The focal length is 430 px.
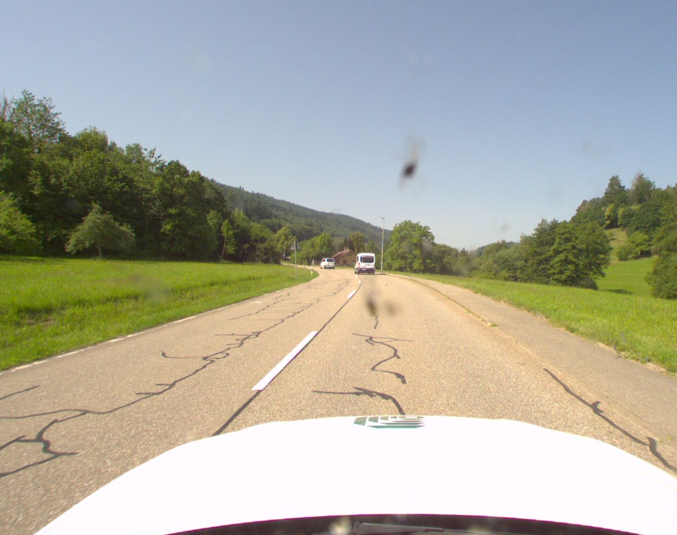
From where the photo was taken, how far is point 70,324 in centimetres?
976

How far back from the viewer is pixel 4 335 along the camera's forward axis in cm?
840

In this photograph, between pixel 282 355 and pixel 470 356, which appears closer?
pixel 470 356

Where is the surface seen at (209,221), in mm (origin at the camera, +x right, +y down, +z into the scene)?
(-20803, -7615, 73171)

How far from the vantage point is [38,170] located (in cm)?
5563

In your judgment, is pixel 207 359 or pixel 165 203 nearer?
pixel 207 359

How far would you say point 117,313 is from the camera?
37.8 feet

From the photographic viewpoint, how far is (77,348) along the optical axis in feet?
26.1

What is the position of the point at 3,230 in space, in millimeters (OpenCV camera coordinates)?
(-27063, -3065, 38250)

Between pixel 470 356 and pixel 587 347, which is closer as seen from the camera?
pixel 470 356

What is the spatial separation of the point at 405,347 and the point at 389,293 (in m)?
11.7

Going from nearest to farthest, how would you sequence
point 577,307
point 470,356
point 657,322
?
point 470,356 → point 657,322 → point 577,307

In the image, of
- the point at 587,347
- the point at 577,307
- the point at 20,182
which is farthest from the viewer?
the point at 20,182

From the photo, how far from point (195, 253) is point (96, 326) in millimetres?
63853

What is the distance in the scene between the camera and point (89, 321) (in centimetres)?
1002

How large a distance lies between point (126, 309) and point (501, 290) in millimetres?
12560

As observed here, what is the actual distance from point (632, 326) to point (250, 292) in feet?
48.0

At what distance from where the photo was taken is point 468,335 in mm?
8087

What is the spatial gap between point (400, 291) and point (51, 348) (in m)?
14.7

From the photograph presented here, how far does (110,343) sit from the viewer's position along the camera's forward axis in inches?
333

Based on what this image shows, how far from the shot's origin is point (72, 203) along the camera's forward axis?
2230 inches

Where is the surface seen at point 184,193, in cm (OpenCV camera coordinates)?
(-2218, -1078, 6569)

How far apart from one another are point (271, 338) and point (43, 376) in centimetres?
345
